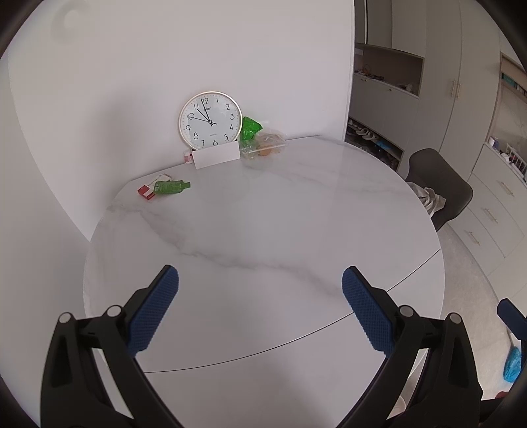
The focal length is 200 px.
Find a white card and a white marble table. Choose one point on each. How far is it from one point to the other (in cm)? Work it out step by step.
White card: pixel (217, 156), depth ≈ 77.5 cm
White marble table: pixel (263, 230), depth ≈ 55.2 cm
Gap across the image ≈ 32.8 cm
Depth gap = 77.5 − 55.2 = 22.3 cm
Distance = √(gap across the image² + depth gap²) = √(32.8² + 22.3²) = 39.7 cm
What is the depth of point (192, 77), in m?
0.593
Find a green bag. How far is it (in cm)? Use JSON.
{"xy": [250, 126], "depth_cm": 78.2}
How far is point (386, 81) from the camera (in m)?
1.623
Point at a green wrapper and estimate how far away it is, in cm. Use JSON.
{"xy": [171, 186], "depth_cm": 69.3}
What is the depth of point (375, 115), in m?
1.881
